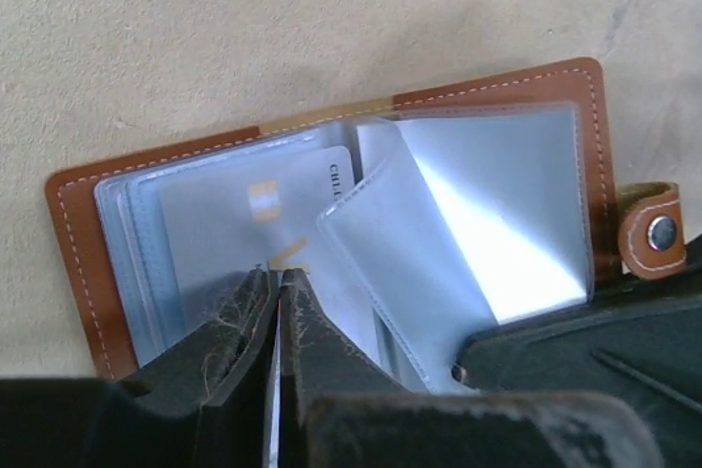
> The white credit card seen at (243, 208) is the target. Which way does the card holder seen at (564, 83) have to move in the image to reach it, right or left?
left
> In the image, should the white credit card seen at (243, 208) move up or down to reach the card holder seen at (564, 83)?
up
